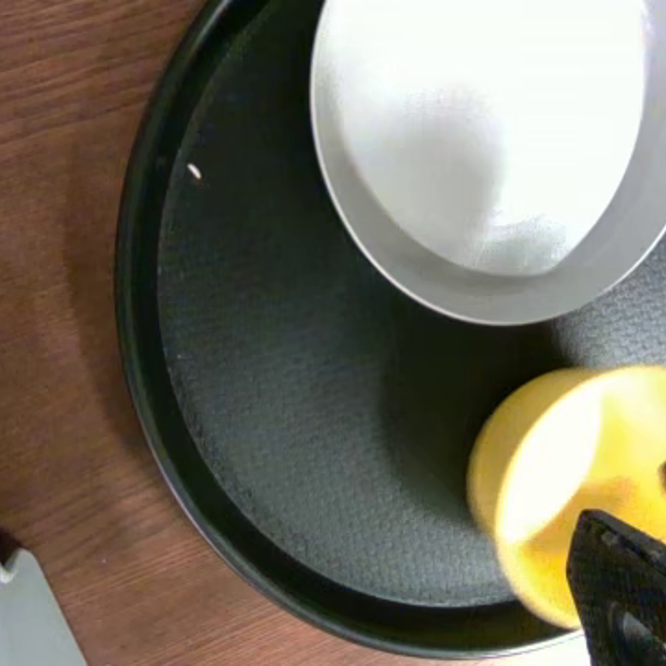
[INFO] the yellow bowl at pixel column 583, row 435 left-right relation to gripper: right
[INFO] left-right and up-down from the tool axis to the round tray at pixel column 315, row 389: 1.4 centimeters to the right / 7.0 centimeters down
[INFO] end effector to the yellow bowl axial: 17.1 centimeters
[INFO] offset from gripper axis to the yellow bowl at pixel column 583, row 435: 14.6 centimeters to the right / 10.1 centimeters down
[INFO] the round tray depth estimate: 27.2 centimeters
